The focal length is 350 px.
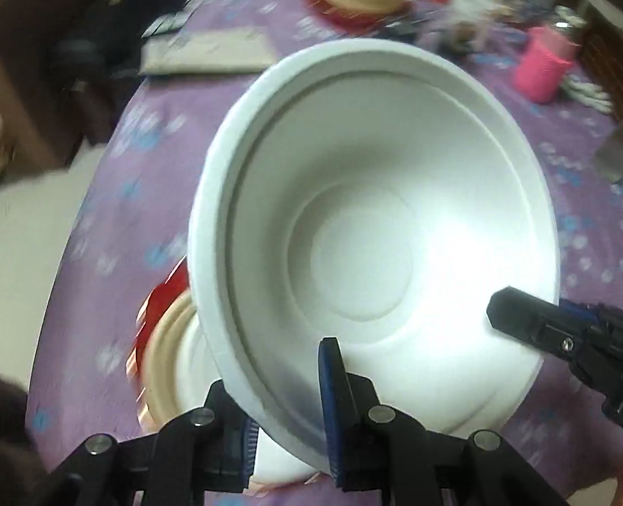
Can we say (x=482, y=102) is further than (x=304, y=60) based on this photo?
Yes

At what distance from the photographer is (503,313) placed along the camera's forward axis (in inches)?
5.02

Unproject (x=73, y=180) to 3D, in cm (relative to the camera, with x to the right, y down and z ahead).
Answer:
(-101.1, -31.6, 121.8)

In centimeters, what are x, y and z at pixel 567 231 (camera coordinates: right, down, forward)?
(34.4, -3.0, 37.4)

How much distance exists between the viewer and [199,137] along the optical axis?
0.387 m

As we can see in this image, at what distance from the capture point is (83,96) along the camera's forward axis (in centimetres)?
106.0

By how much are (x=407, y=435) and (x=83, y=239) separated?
36.8 centimetres

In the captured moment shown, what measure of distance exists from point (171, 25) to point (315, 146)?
4.595ft

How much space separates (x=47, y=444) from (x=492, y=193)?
399mm

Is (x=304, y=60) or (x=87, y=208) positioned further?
(x=87, y=208)

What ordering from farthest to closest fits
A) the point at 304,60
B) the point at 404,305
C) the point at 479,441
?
the point at 404,305 → the point at 304,60 → the point at 479,441

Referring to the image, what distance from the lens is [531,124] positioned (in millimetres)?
454

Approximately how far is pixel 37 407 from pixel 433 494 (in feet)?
1.176

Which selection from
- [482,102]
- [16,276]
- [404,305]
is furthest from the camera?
[16,276]

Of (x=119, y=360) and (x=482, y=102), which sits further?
(x=119, y=360)

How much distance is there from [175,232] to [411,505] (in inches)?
12.96

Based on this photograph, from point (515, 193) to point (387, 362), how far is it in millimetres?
95

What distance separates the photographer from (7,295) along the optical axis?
99.2 cm

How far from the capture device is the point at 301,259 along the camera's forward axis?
140 millimetres

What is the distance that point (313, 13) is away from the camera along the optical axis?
53.7 centimetres

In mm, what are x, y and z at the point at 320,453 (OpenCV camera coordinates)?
(3, 60, 93)

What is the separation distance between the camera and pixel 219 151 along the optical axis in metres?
0.090

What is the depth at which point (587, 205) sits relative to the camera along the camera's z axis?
1.311ft
